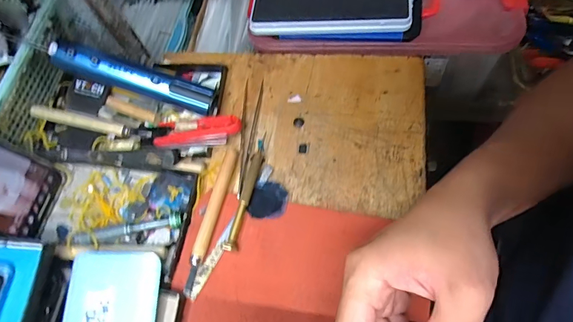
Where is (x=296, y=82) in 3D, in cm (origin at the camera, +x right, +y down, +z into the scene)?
(1.0, -8.1, 39.5)

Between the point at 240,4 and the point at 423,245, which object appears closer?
the point at 423,245

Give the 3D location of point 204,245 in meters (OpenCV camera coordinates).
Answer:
(-0.069, 0.071, 0.325)

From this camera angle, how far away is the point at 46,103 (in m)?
0.409

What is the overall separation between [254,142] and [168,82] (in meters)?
0.098

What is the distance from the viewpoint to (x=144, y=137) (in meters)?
0.372

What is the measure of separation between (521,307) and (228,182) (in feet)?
0.905

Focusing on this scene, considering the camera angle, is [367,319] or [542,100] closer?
[367,319]

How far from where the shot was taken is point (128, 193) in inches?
14.21

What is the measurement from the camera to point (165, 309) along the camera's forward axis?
307 millimetres

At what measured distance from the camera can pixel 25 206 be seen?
344 millimetres

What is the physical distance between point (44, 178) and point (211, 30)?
308mm

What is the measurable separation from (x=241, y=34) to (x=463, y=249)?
42.2cm

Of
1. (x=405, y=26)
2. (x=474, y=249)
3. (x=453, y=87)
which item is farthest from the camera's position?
(x=453, y=87)

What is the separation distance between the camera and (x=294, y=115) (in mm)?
381

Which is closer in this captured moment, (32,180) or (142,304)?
(142,304)

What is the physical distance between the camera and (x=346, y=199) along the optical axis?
13.38 inches

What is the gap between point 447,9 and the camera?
1.464 ft

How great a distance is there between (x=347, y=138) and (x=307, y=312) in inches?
6.21

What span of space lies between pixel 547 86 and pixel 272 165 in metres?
0.235

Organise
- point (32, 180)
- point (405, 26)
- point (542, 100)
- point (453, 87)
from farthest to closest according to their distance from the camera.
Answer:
point (453, 87) → point (405, 26) → point (32, 180) → point (542, 100)

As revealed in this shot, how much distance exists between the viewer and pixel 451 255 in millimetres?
214

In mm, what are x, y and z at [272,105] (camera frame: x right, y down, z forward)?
(-14, -56, 389)
